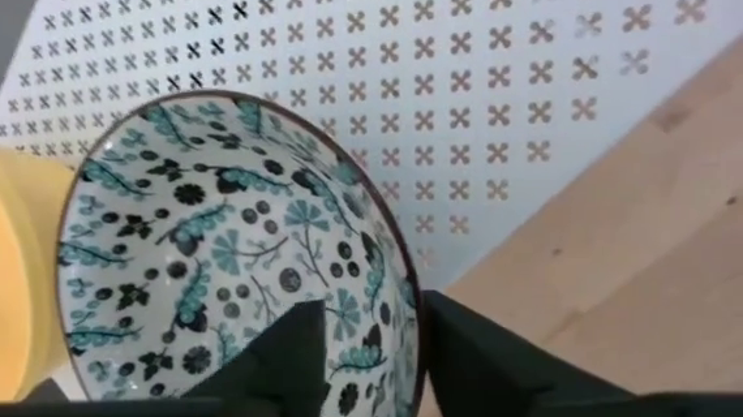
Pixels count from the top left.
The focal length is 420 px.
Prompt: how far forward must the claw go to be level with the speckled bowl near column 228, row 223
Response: 33 mm

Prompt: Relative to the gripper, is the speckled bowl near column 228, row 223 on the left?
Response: yep

